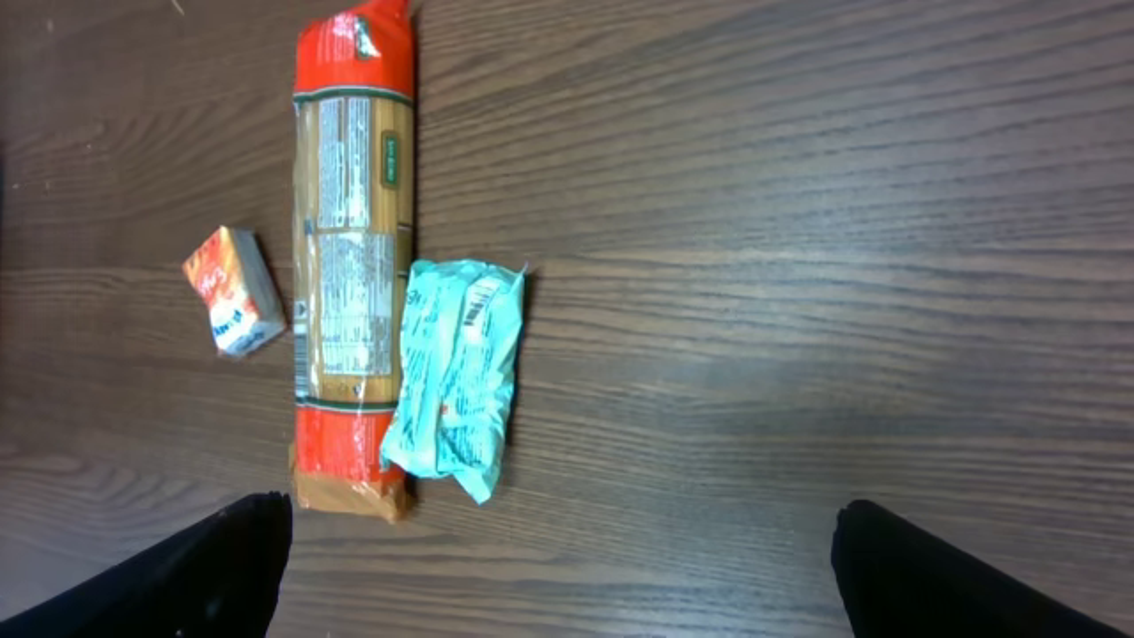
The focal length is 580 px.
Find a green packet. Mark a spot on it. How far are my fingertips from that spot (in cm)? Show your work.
Where the fingertips would meet: at (560, 527), depth ≈ 9.5 cm
Green packet: at (463, 318), depth ≈ 31.0 cm
Ahead = object depth - fingertip depth = 31.0 - 9.5 = 21.5 cm
Right of the fingertips ≈ -5.3 cm
Down from the fingertips ≈ -3.4 cm
Distance = √(ahead² + right² + down²) = √(21.5² + (-5.3)² + (-3.4)²) = 22.4 cm
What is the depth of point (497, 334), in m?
0.307
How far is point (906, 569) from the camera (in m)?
0.075
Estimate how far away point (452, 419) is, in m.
0.307
